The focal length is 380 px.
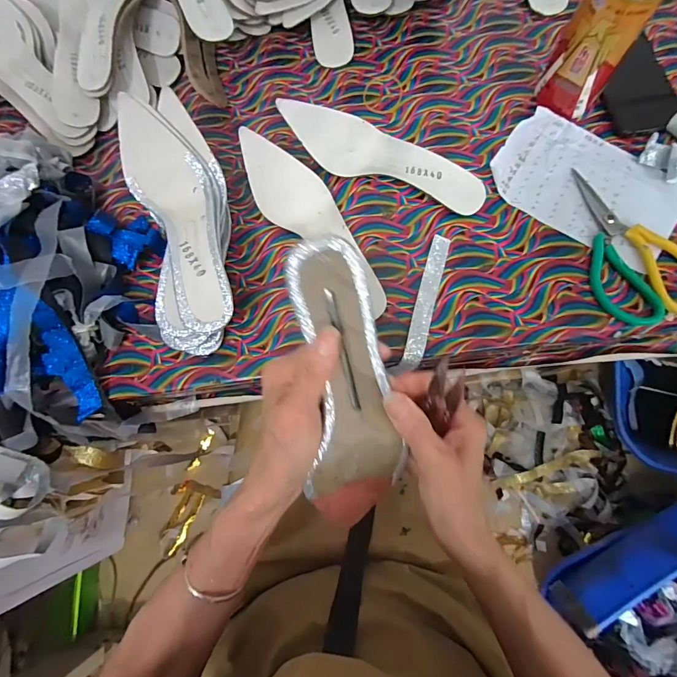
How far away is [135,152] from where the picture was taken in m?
0.390

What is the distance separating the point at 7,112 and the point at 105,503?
853mm

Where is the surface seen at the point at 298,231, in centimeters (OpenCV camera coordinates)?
(-4.6, -12.6, 43.3)

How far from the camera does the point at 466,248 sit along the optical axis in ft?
1.404

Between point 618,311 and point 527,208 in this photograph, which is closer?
point 618,311

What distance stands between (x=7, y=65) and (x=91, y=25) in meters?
0.152

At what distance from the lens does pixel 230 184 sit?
0.470 m

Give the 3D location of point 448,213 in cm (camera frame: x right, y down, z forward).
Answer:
(13.0, -14.9, 43.6)

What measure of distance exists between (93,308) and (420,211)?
0.388 m

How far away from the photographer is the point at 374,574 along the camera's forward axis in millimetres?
410

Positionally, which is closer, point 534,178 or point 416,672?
point 416,672

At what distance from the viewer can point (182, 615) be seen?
291mm

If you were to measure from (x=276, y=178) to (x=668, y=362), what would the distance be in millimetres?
1094

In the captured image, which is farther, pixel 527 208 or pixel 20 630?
pixel 20 630

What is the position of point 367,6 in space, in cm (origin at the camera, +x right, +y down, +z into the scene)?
(3.8, -43.5, 47.1)

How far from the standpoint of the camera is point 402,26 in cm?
50.9

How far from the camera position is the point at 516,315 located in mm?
407

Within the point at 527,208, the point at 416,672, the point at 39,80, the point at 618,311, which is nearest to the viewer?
the point at 416,672

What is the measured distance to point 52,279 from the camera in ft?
1.303

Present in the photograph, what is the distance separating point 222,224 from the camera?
0.415 m

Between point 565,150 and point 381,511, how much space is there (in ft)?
1.609

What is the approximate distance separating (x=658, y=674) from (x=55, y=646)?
1320mm

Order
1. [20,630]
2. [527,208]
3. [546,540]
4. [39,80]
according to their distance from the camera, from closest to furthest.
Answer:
[527,208]
[39,80]
[546,540]
[20,630]
